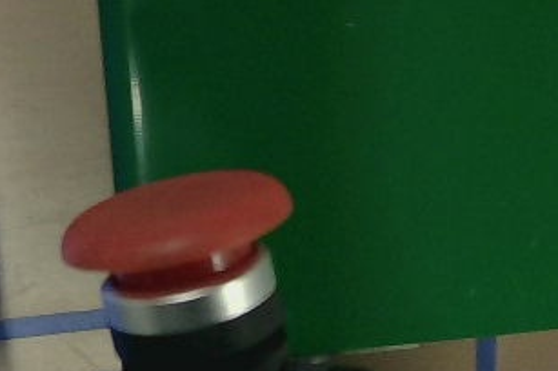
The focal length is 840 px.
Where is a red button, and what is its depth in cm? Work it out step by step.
Location: (177, 233)
Edge pixels: (64, 254), (289, 212)
Apparent span = sqrt((289 - 64)**2 + (254 - 212)**2) = 229 px
Physical span ~ 4.2 cm
Distance from the camera = focal length * physical span / apparent span = 840 * 4.2 / 229 = 15.4 cm
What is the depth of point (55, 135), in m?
0.372
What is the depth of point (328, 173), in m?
0.311
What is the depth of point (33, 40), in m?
0.363
